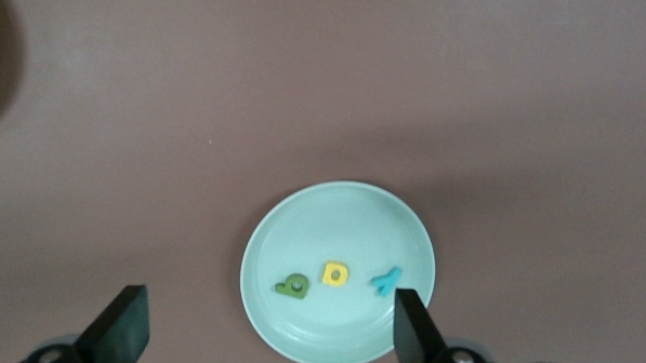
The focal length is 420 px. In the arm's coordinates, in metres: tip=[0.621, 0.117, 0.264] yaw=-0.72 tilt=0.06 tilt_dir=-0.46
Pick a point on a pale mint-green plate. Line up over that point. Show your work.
Pale mint-green plate: at (278, 316)
Spot straight below the gripper: (274, 178)
Error right in the image ≈ 0.002 m
Error up in the image ≈ -0.148 m
Image right, in the arm's axes = (cos(yaw), sin(yaw)) = (cos(-0.72), sin(-0.72)) = (0.752, -0.659)
Image up, in the arm's axes = (-sin(yaw), cos(yaw)) = (0.659, 0.752)
Move = error right × image right + error up × image up = 0.002 × (0.752, -0.659) + (-0.148) × (0.659, 0.752) = (-0.096, -0.113) m
Target = tip + move = (0.621, 0.117) + (-0.096, -0.113) = (0.525, 0.004) m
Length of the move = √((-0.096)² + (-0.113)²) = 0.148 m
Already lined up (within 0.02 m)? 0.148 ≥ 0.02, so no
